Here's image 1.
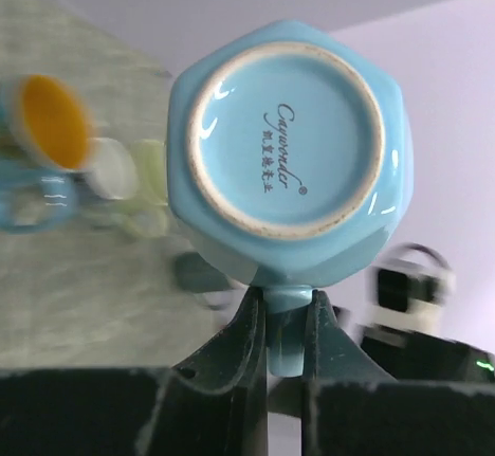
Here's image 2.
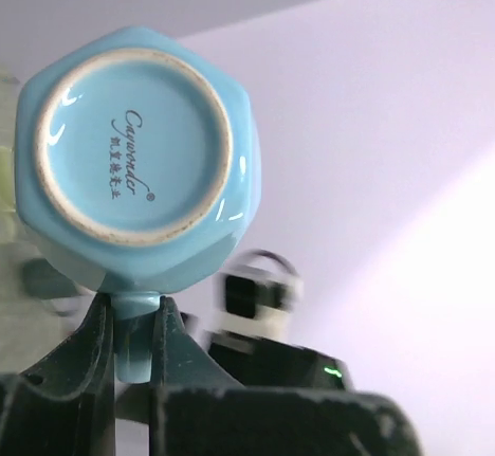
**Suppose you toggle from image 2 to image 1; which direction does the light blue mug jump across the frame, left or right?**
Right

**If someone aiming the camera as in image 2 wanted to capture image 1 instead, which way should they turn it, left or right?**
Left

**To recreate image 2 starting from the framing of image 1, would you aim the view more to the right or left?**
Right

